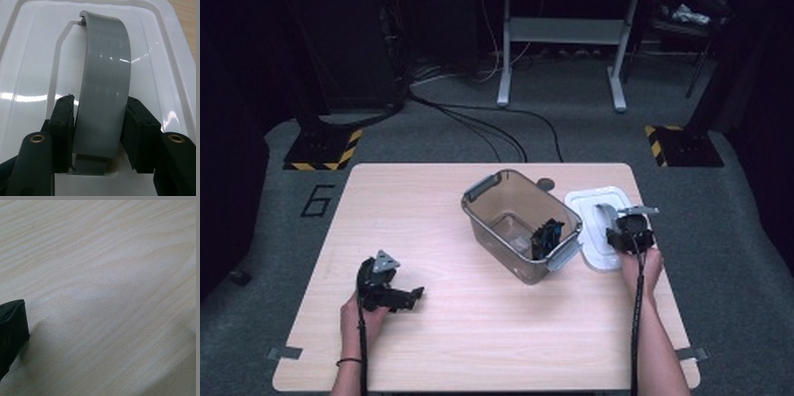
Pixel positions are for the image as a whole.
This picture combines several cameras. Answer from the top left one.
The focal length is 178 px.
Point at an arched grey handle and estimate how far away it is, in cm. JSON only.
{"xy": [105, 77], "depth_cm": 8.0}
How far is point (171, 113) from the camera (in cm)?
12.7
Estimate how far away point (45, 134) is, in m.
0.069
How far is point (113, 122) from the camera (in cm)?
8.1
